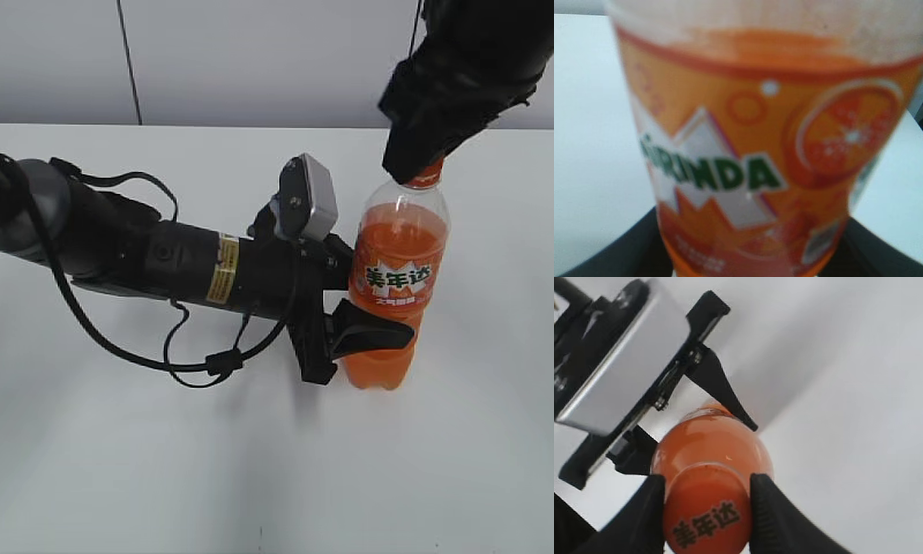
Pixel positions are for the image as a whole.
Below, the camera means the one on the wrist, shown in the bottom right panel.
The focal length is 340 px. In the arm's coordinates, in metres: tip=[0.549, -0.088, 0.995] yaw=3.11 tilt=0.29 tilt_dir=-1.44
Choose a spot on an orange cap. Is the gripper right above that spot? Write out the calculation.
Orange cap: pixel (707, 515)
Spot straight below the gripper: (708, 501)
Error right in the image ~ 0.000 m
Error up in the image ~ 0.000 m
Image right, in the arm's axes = (cos(yaw), sin(yaw)) = (cos(3.11), sin(3.11)) = (-1.000, 0.032)
Image up, in the arm's axes = (-sin(yaw), cos(yaw)) = (-0.032, -1.000)
Move = error right * image right + error up * image up = 0.000 * (-1.000, 0.032) + 0.000 * (-0.032, -1.000) = (0.000, 0.000) m
Goal = tip + move = (0.549, -0.088) + (0.000, 0.000) = (0.549, -0.088) m
Distance to move = sqrt(0.000**2 + 0.000**2) = 0.000 m
Lined up (within 0.02 m)? 0.000 < 0.02, so yes
